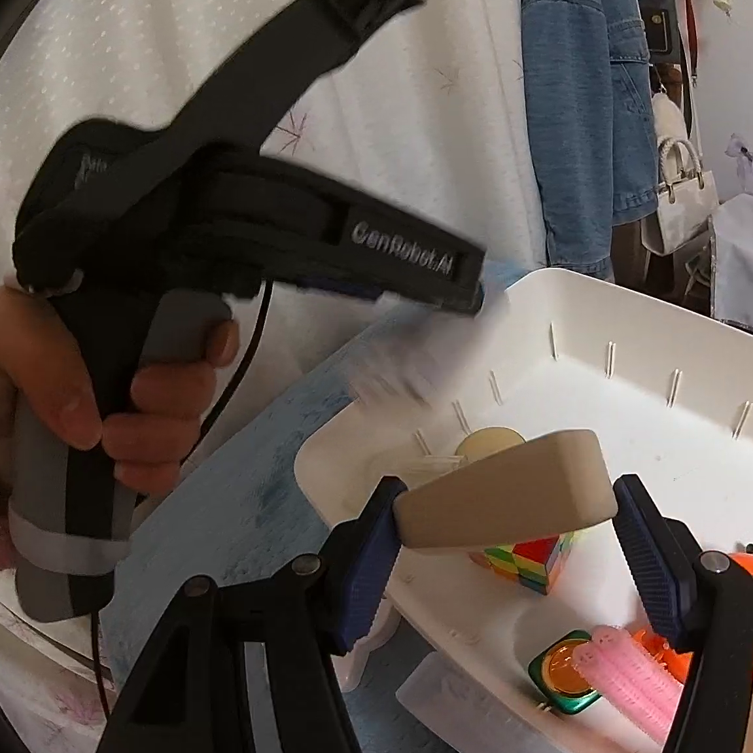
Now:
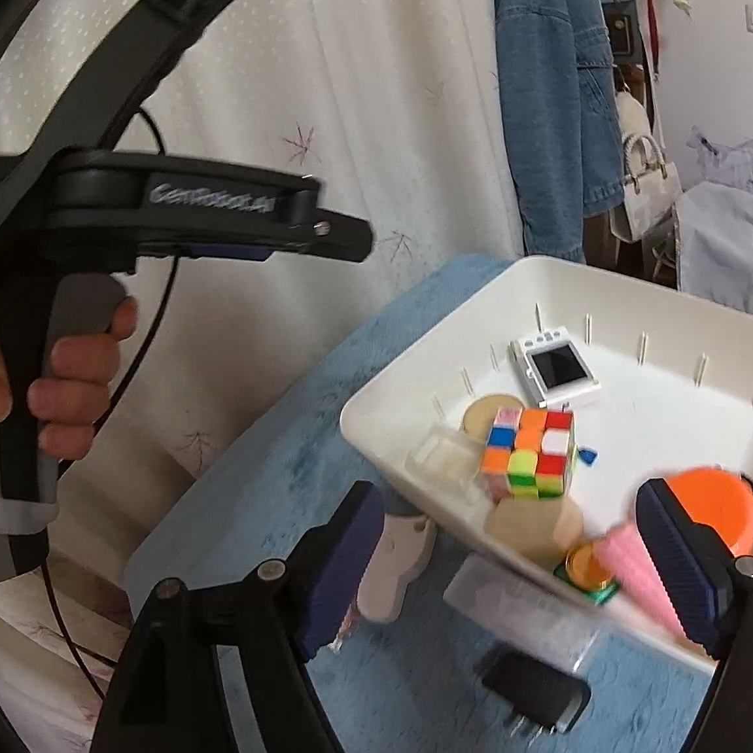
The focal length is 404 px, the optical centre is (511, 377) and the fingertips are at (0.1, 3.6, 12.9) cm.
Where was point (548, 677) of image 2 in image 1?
out of view
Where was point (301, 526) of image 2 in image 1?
[264, 561]
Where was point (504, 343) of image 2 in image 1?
[508, 370]
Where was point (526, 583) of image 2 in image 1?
[489, 697]
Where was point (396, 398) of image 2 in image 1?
[370, 432]
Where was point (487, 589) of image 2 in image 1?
[443, 696]
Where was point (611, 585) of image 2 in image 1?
[592, 694]
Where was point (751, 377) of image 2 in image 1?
out of view
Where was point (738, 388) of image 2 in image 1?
out of view
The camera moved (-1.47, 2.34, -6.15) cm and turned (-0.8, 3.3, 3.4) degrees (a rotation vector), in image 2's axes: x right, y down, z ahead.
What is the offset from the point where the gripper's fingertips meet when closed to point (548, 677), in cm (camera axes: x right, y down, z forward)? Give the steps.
Match in image 1: out of view, so can't triangulate
Depth by eye ≈ 17.8 cm
Right of the camera ≈ 2.1 cm
Down from the camera ≈ 16.6 cm
From the fingertips = (right, down, depth) - fingertips = (2.1, 16.6, 17.8) - (0.1, 3.6, 12.9) = (2.0, 13.0, 4.9) cm
Between the fingers? no
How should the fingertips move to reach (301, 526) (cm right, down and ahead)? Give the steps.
Match in image 1: (264, 561)
Lens distortion: too large to triangulate
Depth by eye ≈ 29.0 cm
Right of the camera ≈ -17.7 cm
Down from the camera ≈ 12.5 cm
From the fingertips = (right, down, depth) - fingertips = (-17.7, 12.5, 29.0) - (0.1, 3.6, 12.9) = (-17.8, 8.9, 16.1) cm
Between the fingers? no
